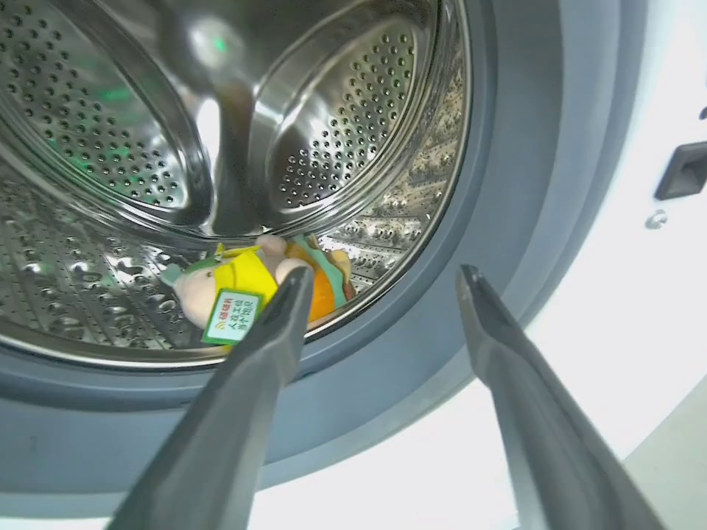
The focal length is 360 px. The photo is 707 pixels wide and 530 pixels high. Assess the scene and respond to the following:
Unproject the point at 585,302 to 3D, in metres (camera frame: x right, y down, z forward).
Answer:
(0.107, 0.017, 0.156)

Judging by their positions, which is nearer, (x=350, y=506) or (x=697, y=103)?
(x=697, y=103)

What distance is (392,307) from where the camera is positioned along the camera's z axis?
0.218m

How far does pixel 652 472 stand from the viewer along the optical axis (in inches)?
17.53

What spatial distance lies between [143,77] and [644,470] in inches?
31.41

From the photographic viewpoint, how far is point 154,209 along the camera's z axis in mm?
505

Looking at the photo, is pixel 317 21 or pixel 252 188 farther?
pixel 252 188

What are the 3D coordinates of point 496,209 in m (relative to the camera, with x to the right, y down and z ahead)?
(0.058, -0.023, 0.142)

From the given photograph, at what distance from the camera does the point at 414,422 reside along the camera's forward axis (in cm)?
19.3

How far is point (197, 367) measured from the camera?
26.5 centimetres

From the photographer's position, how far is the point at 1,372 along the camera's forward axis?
0.214 meters

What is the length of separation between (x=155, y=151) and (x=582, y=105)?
0.490 meters

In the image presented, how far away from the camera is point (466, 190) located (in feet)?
0.522

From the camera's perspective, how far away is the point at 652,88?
96 mm

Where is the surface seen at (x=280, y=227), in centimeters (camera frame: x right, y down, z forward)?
(-10.9, -5.6, 55.5)

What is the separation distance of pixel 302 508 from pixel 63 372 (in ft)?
0.561

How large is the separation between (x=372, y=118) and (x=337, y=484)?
1.418 ft

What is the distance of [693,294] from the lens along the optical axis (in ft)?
0.524

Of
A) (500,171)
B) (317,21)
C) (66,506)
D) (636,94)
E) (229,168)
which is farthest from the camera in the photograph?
(229,168)

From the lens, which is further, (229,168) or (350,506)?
(229,168)

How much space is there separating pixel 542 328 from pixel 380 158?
16.13 inches

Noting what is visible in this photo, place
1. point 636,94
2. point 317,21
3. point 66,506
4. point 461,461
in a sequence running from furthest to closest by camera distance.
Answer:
point 317,21
point 461,461
point 66,506
point 636,94

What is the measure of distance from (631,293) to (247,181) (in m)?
0.471
